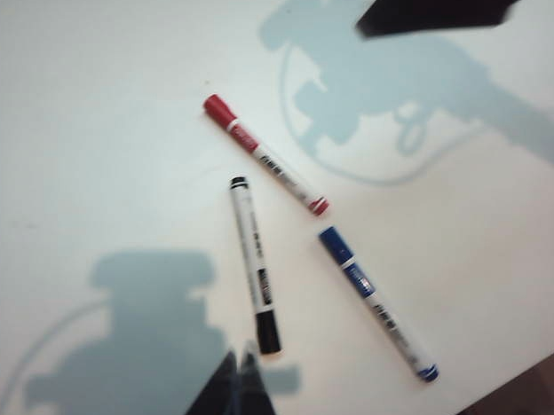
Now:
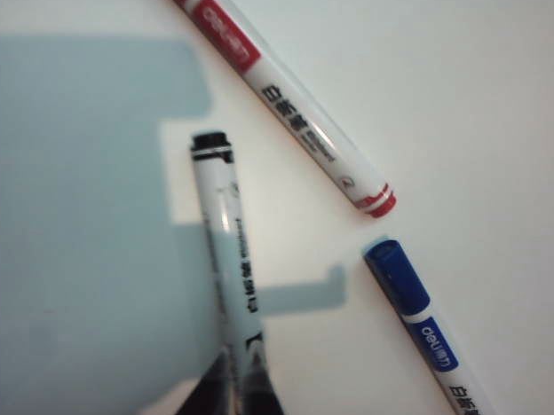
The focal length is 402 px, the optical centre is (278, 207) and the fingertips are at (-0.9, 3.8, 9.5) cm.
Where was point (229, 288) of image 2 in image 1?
[248, 245]
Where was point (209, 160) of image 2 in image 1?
[237, 187]
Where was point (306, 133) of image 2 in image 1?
[281, 174]
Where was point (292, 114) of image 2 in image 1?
[274, 167]
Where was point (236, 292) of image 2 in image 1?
[252, 247]
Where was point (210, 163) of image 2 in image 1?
[238, 188]
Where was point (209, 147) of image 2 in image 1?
[238, 182]
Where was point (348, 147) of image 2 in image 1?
[301, 179]
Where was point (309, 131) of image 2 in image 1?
[283, 173]
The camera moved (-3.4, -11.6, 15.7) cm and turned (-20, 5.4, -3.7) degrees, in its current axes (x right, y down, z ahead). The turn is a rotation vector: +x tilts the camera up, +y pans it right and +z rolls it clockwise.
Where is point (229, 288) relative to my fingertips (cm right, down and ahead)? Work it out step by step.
Same point in image 1: (248, 245)
Lens distortion: small
With the camera's turn undone = (248, 245) rotated by (20, -5.4, 3.7) degrees = (210, 98)
Shift in y = 98 - 288 = -190 px
Pixels from centre = 98 - 207 = -109 px
Depth = (focal length × move down - pixels from centre × move ahead) / shift = (402 × (-11.6) - (-109) × 15.7) / (-190) = (-4663.2 - (-1711.3)) / (-190) = -2951.9 / (-190) = 15.5 cm
Right of the camera = (x - centre x) × depth / focal length = (229 - 278) × 15.5 / 402 = -1.9 cm
Down from the camera = (y - centre y) × depth / focal length = (288 - 207) × 15.5 / 402 = 3.1 cm
From the fingertips = (right, down, depth) - fingertips = (-1.9, 3.1, 15.5) - (-0.9, 3.8, 9.5) = (-1.0, -0.7, 6.0) cm
Would the fingertips close on that exact spot? no
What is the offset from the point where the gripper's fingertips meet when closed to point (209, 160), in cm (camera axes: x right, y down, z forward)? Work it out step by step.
Same point in image 1: (237, 187)
Lens distortion: small
With the camera's turn undone = (237, 187) rotated by (20, -5.4, 3.7) degrees = (199, 32)
Shift in y = 32 - 160 = -128 px
Pixels from centre = 32 - 207 = -175 px
Depth = (focal length × move down - pixels from centre × move ahead) / shift = (402 × (-11.6) - (-175) × 15.7) / (-128) = (-4663.2 - (-2747.5)) / (-128) = -1915.7 / (-128) = 15.0 cm
Right of the camera = (x - centre x) × depth / focal length = (209 - 278) × 15.0 / 402 = -2.6 cm
Down from the camera = (y - centre y) × depth / focal length = (160 - 207) × 15.0 / 402 = -1.8 cm
From the fingertips = (right, down, depth) - fingertips = (-2.6, -1.8, 15.0) - (-0.9, 3.8, 9.5) = (-1.7, -5.6, 5.5) cm
Would the fingertips close on that exact spot? no
